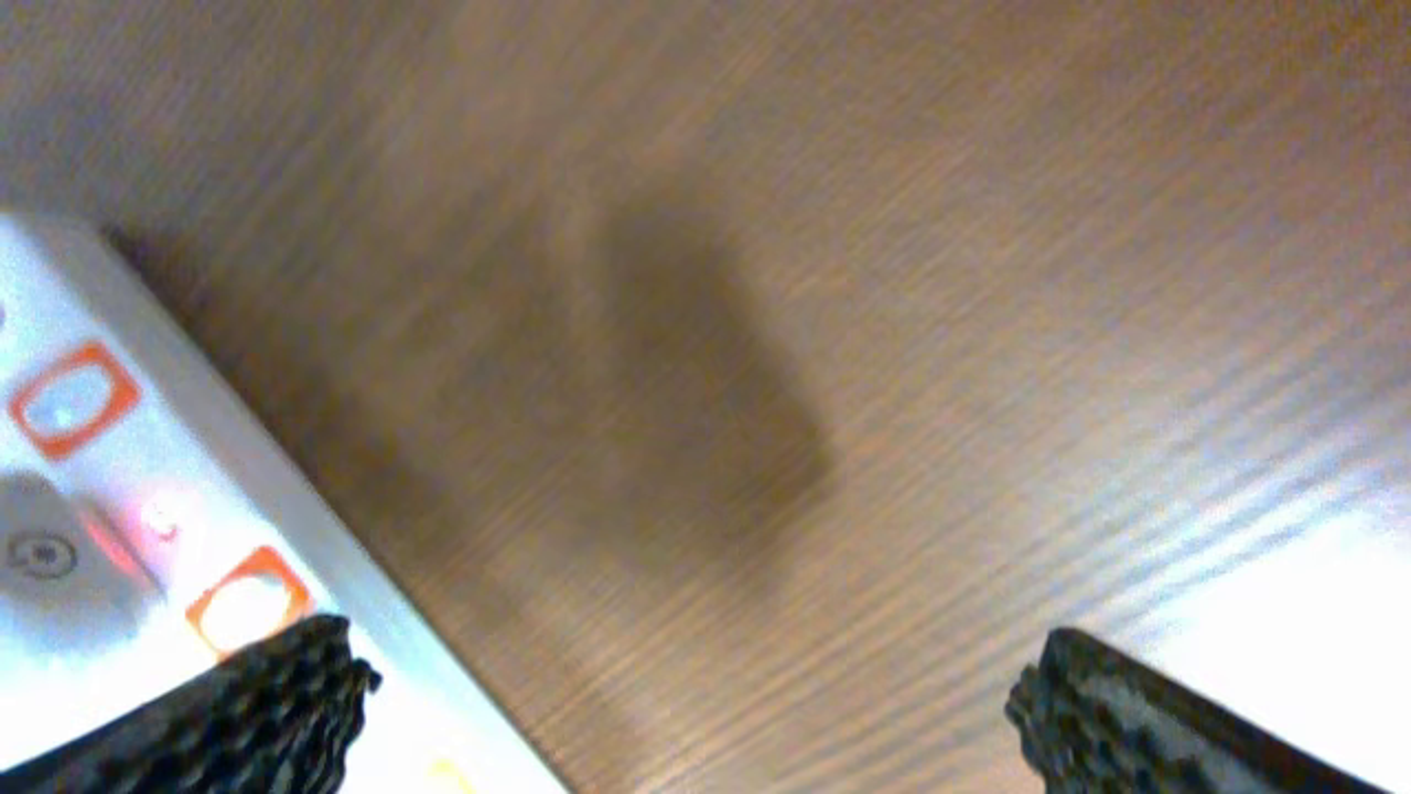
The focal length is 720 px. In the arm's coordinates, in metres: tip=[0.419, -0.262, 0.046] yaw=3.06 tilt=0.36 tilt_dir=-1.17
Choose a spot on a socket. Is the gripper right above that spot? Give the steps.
Socket: at (133, 530)
Spot straight below the gripper: (744, 538)
Offset right in the image: about -0.121 m
Offset up in the image: about 0.002 m
Image right, in the arm's axes = (cos(yaw), sin(yaw)) = (cos(3.06), sin(3.06)) = (-0.997, 0.082)
Image up, in the arm's axes = (-sin(yaw), cos(yaw)) = (-0.082, -0.997)
Move = offset right * image right + offset up * image up = -0.121 * (-0.997, 0.082) + 0.002 * (-0.082, -0.997) = (0.120, -0.012) m
Target = tip + move = (0.419, -0.262) + (0.120, -0.012) = (0.539, -0.274) m
Length of the move = sqrt(0.120^2 + (-0.012)^2) = 0.121 m
Lined up (within 0.02 m)? 0.121 >= 0.02, so no
